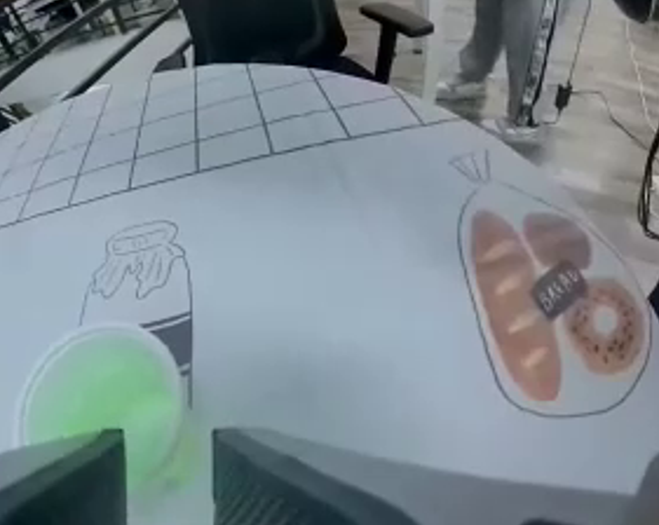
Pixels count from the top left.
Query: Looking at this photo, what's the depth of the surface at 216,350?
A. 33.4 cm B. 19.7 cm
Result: B
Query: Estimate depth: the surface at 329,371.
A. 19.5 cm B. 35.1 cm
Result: A
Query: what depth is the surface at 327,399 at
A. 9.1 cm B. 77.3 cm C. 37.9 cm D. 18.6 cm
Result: D
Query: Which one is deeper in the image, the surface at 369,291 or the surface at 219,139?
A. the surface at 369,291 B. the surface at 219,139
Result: B
